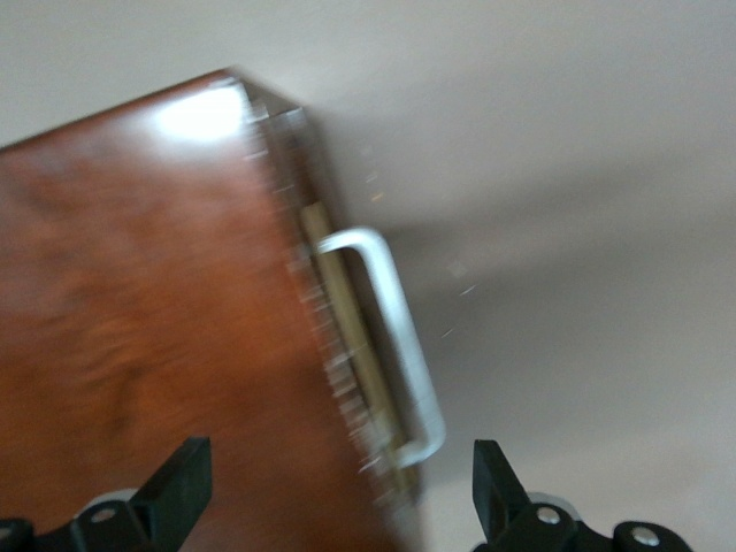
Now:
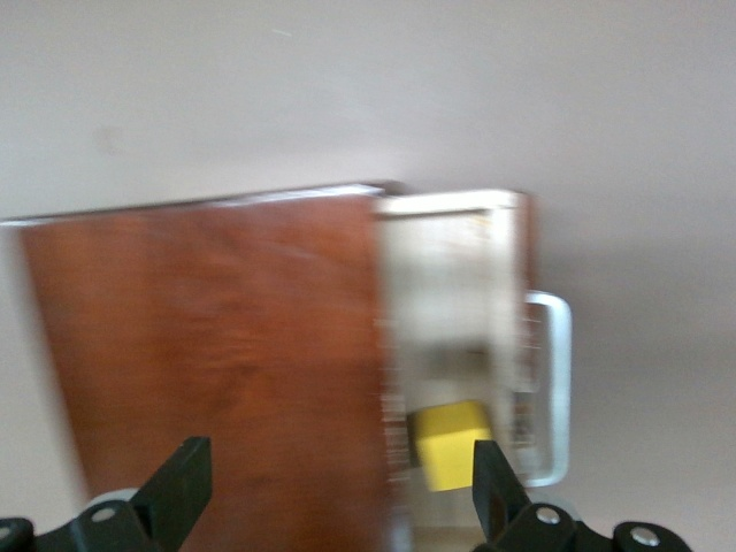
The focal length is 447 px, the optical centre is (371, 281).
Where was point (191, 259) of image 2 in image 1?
[11, 239]
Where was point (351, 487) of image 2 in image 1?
[313, 488]
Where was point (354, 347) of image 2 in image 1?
[269, 311]
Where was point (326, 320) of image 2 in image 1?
[221, 282]
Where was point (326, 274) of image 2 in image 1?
[203, 218]
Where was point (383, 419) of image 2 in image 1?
[331, 395]
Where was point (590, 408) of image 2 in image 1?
[582, 327]
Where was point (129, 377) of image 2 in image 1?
out of view
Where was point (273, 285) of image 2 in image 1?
[136, 251]
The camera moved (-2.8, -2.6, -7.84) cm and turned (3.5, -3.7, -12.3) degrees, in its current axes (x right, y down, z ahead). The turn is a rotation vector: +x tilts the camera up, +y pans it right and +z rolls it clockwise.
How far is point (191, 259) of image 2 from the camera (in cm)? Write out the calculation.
Match in image 1: (11, 239)
Lens distortion: small
With the camera's turn undone = (11, 239) rotated by (-3.5, 3.7, 12.3) degrees = (72, 199)
Parallax in x = 72 - 191 = -119 px
Pixels from centre = 72 - 371 = -299 px
Depth = (focal length · move right - pixels from centre · move ahead) / parallax = (447 · (-2.8) - (-299) · (-7.84)) / (-119) = (-1251.6 - 2344.16) / (-119) = -3595.76 / (-119) = 30.2 cm
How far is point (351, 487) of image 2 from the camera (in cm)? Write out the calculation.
Match in image 1: (313, 488)
Lens distortion: small
With the camera's turn undone = (313, 488) rotated by (-3.5, 3.7, 12.3) degrees = (294, 505)
Parallax in x = 294 - 351 = -57 px
Pixels from centre = 294 - 371 = -77 px
Depth = (focal length · move right - pixels from centre · move ahead) / parallax = (447 · (-2.8) - (-77) · (-7.84)) / (-57) = (-1251.6 - 603.68) / (-57) = -1855.28 / (-57) = 32.5 cm
